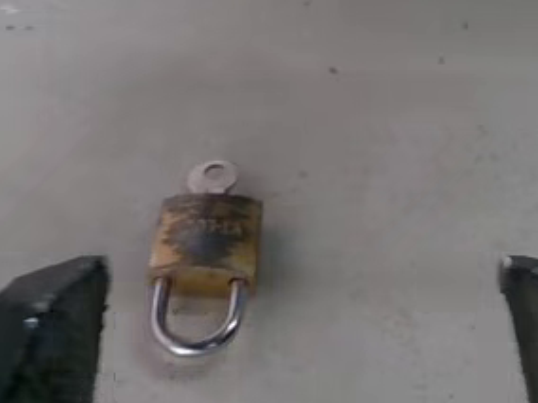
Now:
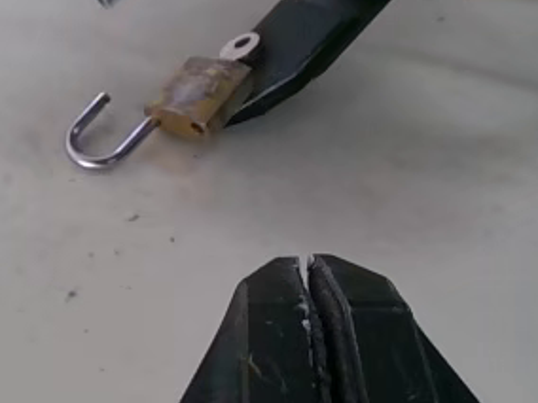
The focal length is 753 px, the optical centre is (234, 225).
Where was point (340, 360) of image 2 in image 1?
on the gripper
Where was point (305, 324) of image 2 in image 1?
on the gripper
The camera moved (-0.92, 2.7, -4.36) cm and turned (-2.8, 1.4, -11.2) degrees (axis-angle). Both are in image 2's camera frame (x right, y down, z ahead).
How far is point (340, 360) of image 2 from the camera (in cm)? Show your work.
In image 1: it moves with the camera, so can't triangulate
Depth: about 7.2 cm
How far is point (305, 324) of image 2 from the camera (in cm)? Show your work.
In image 1: it moves with the camera, so can't triangulate
Depth: about 7.7 cm
